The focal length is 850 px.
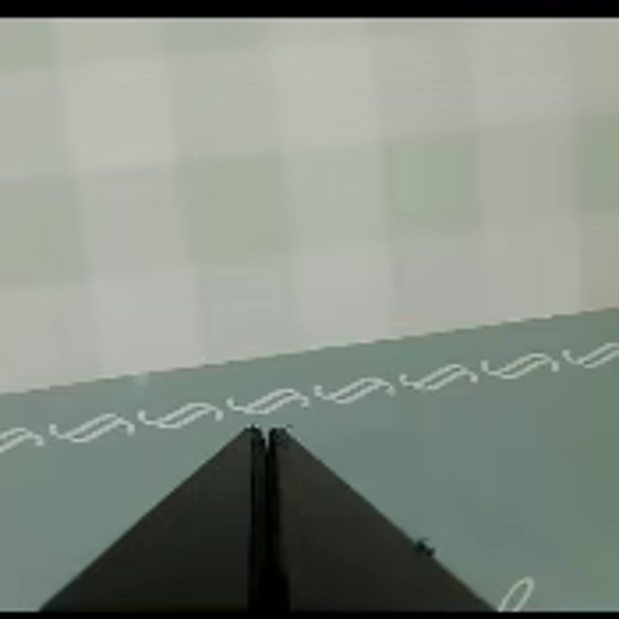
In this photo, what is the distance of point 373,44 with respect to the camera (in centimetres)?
32.6

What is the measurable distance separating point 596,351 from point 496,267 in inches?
2.24

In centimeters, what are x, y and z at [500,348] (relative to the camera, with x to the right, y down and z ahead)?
(7.8, 1.6, 34.9)

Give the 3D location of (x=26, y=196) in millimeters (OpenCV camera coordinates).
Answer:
(-105, -42, 312)

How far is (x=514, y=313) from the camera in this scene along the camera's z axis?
34.6 centimetres

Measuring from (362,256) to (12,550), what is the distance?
0.179 meters

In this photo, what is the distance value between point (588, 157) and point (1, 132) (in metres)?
0.226

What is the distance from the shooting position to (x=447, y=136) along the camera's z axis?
33.4 centimetres

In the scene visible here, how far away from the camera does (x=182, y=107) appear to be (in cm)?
31.7

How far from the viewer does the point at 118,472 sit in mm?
330

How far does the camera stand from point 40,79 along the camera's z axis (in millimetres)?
309

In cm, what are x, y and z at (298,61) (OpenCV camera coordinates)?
(-0.4, -9.3, 32.2)

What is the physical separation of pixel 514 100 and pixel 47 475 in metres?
0.233

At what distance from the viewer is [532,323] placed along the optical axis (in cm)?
34.9

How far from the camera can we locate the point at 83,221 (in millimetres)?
316

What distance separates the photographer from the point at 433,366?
0.345 metres

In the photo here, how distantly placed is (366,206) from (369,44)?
0.061 m

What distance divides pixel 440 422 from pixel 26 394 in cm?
16.4
